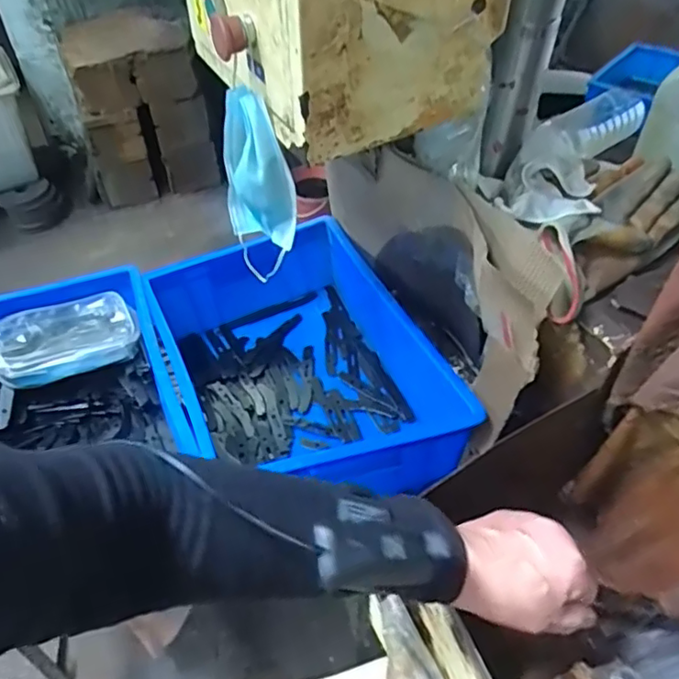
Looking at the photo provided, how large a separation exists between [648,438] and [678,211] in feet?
0.768

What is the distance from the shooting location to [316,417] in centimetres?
81.0

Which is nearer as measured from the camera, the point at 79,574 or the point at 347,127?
the point at 79,574

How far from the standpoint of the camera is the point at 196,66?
195.9cm

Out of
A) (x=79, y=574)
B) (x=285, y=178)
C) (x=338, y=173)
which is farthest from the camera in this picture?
(x=338, y=173)

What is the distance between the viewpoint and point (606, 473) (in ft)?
1.944

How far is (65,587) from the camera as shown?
254 mm

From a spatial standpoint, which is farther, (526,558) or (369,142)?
(369,142)

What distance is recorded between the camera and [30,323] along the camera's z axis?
0.804 m

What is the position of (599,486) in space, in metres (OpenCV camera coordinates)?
(0.254, 0.144, 0.613)

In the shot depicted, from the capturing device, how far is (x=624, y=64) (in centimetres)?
96.9

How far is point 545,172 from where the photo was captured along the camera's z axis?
2.110ft

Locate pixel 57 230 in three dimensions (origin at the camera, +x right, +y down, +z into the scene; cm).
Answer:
(-100.5, -38.7, 204.1)

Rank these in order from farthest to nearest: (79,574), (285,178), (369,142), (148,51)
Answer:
1. (148,51)
2. (285,178)
3. (369,142)
4. (79,574)

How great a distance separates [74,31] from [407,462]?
196.6cm

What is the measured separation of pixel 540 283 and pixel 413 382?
0.217 m

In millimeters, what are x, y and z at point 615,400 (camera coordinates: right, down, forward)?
(265, 59, 603)

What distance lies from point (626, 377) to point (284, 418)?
41.4 centimetres

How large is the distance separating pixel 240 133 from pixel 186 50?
1.582m

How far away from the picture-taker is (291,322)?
936mm

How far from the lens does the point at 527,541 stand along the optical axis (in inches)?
16.32

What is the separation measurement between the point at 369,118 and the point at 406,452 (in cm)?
34.1

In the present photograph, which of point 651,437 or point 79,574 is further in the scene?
point 651,437
